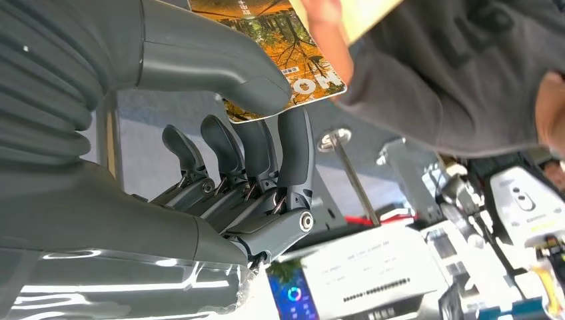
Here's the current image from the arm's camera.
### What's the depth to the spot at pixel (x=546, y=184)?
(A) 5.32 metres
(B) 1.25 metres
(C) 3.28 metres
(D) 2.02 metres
B

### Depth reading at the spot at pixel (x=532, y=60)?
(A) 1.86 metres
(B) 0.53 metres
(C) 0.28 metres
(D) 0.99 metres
B

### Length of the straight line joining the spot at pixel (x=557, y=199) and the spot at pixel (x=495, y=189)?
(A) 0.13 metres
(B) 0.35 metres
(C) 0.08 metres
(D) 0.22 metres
D

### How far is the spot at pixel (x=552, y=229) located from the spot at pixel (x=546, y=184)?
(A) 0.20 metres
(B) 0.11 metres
A

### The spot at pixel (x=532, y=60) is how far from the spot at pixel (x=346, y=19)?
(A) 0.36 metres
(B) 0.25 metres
A

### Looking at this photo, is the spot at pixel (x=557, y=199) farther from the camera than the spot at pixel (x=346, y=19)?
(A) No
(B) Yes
B

